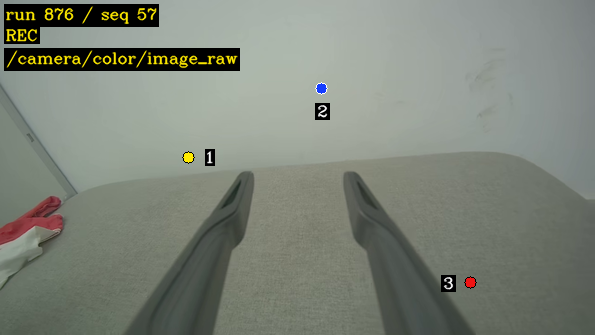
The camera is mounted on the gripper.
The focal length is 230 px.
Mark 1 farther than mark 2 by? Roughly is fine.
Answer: about 7 in
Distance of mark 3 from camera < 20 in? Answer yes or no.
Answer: yes
